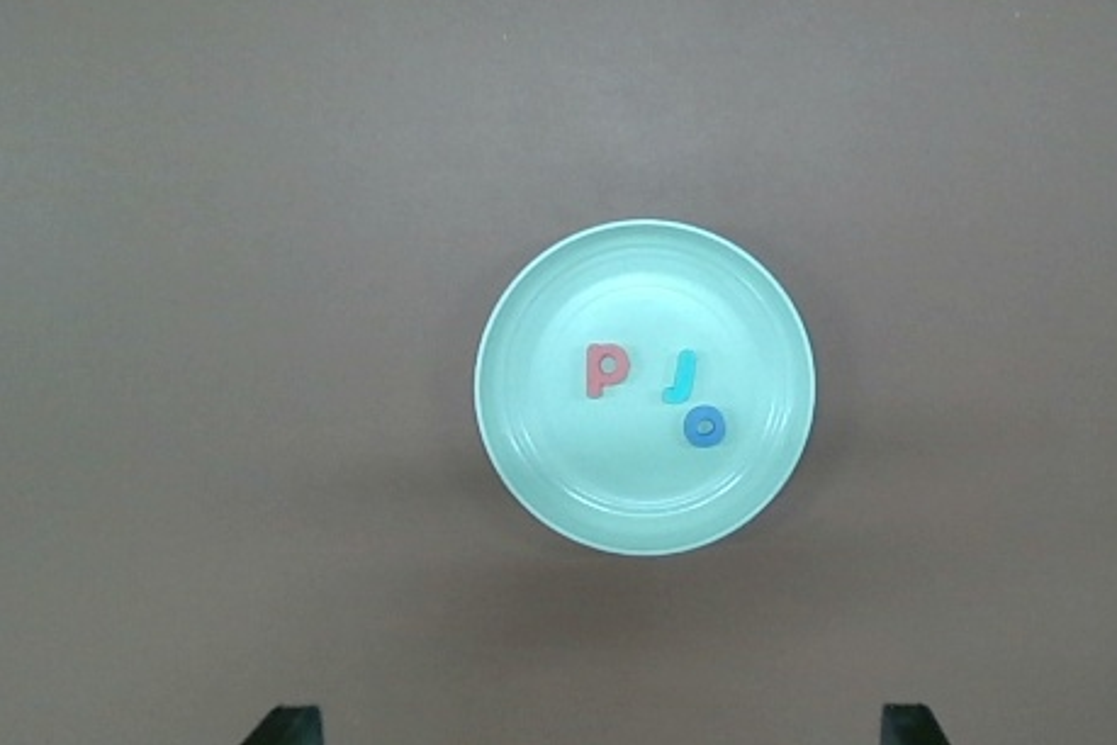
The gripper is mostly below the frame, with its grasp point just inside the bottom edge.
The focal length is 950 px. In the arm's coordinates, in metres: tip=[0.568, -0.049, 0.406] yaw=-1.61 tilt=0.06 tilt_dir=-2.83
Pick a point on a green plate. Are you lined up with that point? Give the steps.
Green plate: pixel (643, 376)
Where the gripper would land: (633, 374)
Offset right in the image ~ 0.006 m
Offset up in the image ~ -0.001 m
Image right, in the arm's axes = (cos(yaw), sin(yaw)) = (cos(-1.61), sin(-1.61)) = (-0.039, -0.999)
Image up, in the arm's axes = (-sin(yaw), cos(yaw)) = (0.999, -0.039)
Move = offset right * image right + offset up * image up = 0.006 * (-0.039, -0.999) + (-0.001) * (0.999, -0.039) = (-0.001, -0.006) m
New position = tip + move = (0.568, -0.049) + (-0.001, -0.006) = (0.567, -0.055) m
Distance to move = sqrt((-0.001)**2 + (-0.006)**2) = 0.006 m
Lined up (within 0.02 m)? 0.006 < 0.02, so yes
